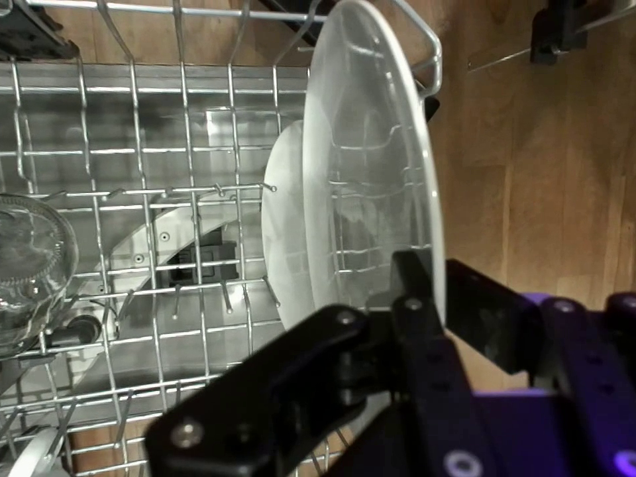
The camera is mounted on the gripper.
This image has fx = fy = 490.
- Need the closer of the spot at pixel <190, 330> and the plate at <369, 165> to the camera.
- the plate at <369, 165>
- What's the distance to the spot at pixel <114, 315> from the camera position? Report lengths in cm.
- 47.1 cm
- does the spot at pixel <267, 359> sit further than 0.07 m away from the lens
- yes
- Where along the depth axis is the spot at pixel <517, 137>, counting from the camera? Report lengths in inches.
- 45.9 in
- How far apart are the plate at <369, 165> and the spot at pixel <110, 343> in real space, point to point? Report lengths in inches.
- 12.8 in
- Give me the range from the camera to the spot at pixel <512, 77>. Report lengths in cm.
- 113.6 cm
